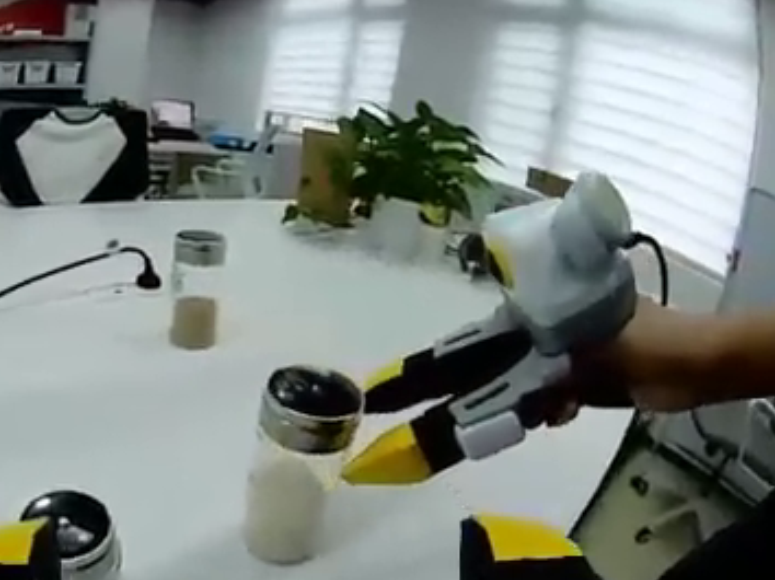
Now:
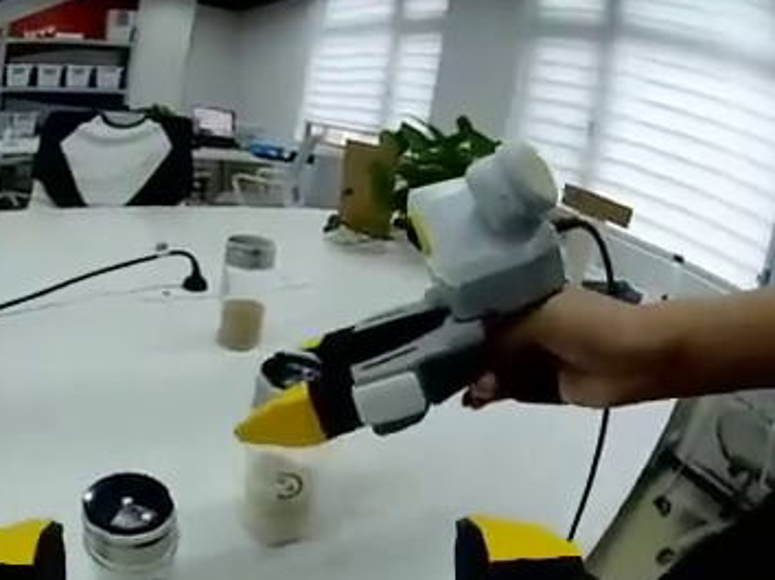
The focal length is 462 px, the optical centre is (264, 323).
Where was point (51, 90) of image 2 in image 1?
[10, 88]
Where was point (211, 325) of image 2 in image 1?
[163, 323]
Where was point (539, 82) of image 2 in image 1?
[502, 67]
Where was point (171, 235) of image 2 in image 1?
[126, 231]
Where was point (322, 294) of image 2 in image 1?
[280, 288]
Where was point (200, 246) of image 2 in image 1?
[152, 242]
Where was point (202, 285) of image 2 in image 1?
[155, 282]
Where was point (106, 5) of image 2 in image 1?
[65, 0]
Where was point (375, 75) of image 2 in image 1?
[335, 63]
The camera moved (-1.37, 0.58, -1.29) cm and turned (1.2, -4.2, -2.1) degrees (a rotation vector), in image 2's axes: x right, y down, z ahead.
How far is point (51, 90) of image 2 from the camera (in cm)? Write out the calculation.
Match in image 1: (10, 88)
Lens distortion: too large to triangulate
Depth ≈ 396.5 cm
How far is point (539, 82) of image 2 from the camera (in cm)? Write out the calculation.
Match in image 1: (502, 67)
Lens distortion: too large to triangulate
Depth ≈ 204.5 cm
